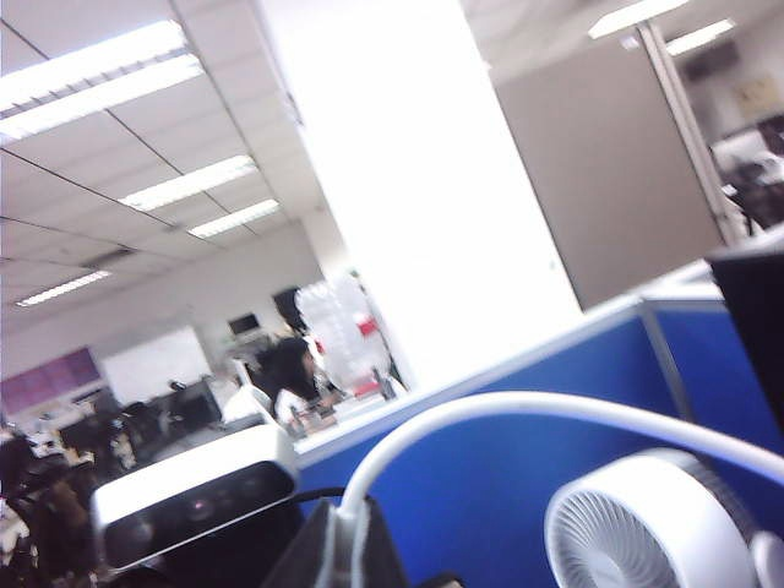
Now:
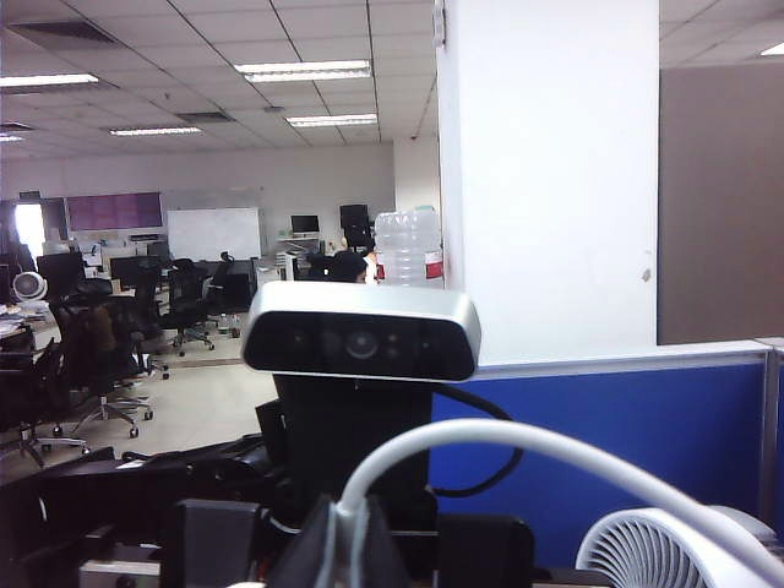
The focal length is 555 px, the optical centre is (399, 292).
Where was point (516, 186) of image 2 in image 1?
[410, 226]
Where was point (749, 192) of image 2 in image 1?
[609, 162]
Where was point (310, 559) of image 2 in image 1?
on the gripper
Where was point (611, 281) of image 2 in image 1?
[525, 279]
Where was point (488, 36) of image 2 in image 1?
[335, 106]
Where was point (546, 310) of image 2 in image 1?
[479, 326]
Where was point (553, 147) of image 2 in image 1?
[428, 181]
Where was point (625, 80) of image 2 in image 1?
[468, 104]
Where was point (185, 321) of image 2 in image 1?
hidden
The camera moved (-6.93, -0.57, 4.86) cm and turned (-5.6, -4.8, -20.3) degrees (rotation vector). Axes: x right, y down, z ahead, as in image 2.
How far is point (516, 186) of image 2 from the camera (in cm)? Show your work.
Match in image 1: (410, 226)
Lens distortion: small
Corrected for the turn = (410, 226) rotated by (5.6, 4.8, 20.3) degrees = (489, 187)
Shift in x = 489 − 516 = -27 px
Pixels from centre = 489 − 399 = 90 px
Depth = (focal length × move right − pixels from centre × move ahead) / shift = (555 × (-6.93) − 90 × 4.86) / (-27) = (-3846.15 − 437.4) / (-27) = -4283.55 / (-27) = 158.7 cm
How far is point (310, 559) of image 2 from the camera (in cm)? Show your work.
Match in image 1: it moves with the camera, so can't triangulate
Depth ≈ 7.9 cm
